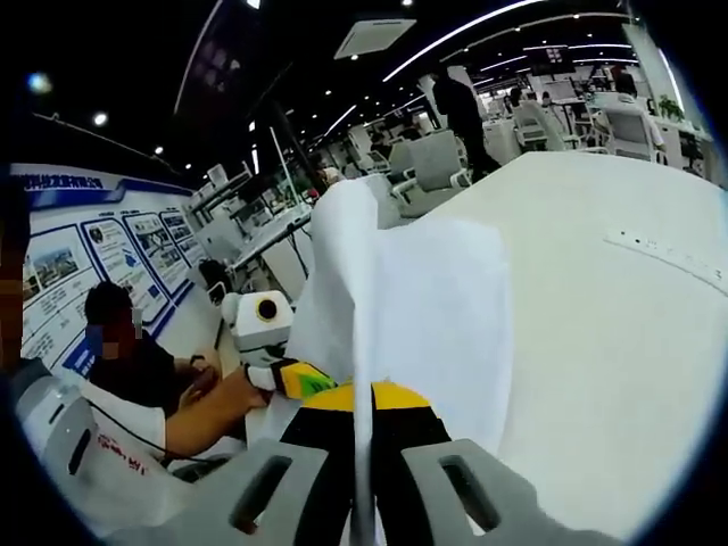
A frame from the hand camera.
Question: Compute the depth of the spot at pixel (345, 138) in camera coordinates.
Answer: About 4.77 meters.

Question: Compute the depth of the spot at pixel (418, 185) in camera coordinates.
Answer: About 2.02 meters.

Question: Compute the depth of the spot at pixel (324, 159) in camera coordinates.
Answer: About 4.91 meters.

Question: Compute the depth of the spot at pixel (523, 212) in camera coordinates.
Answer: About 0.39 meters.

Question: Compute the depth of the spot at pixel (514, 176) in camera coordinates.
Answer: About 0.56 meters.

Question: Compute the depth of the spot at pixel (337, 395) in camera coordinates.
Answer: About 0.09 meters.

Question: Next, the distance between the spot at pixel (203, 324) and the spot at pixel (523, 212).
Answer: About 3.10 meters.

